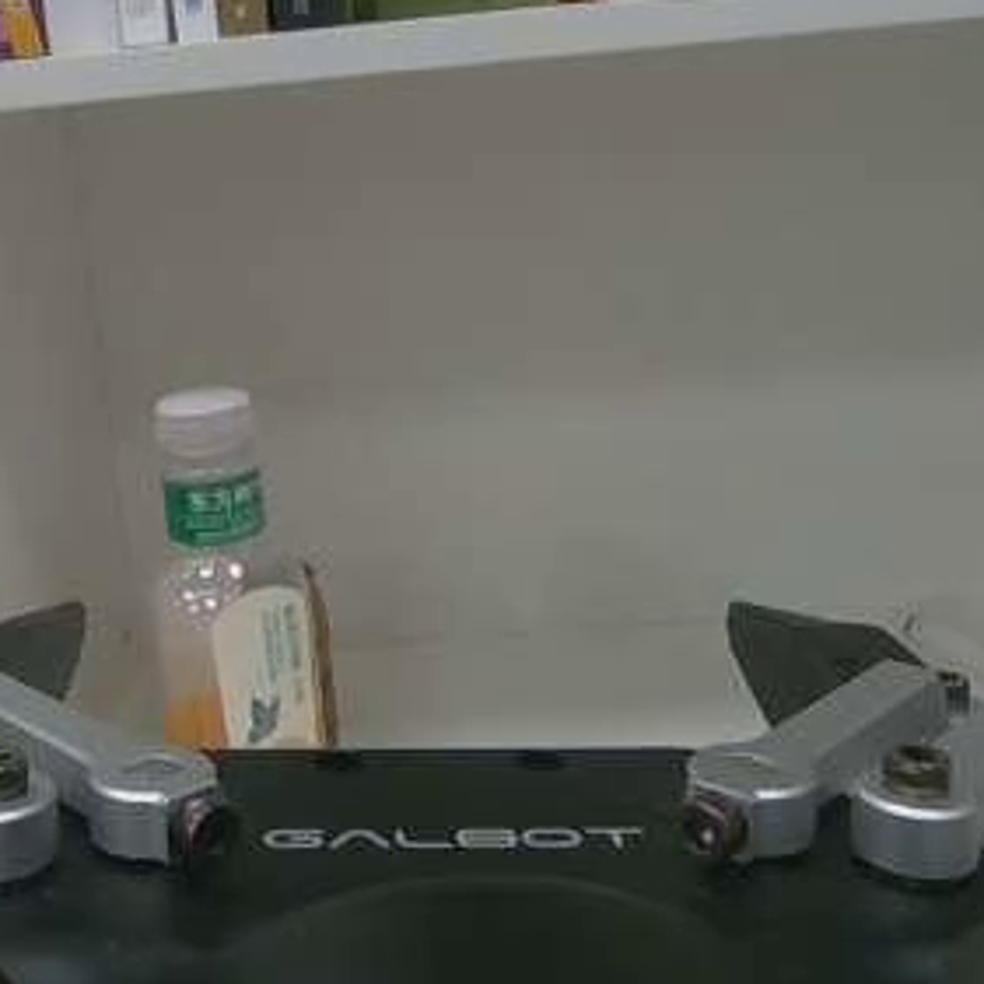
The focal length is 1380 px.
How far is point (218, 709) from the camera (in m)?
0.556
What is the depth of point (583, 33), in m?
0.493
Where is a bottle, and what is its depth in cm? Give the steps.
Location: (236, 607)
Edge pixels: (161, 574), (301, 563)
Apparent span = √((301 - 161)² + (574 - 563)²) = 140 px
Real span ≈ 5.9 cm
Distance from the camera = focal length · real span / apparent span = 1380 · 5.9 / 140 = 58.2 cm
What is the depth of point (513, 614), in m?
0.792
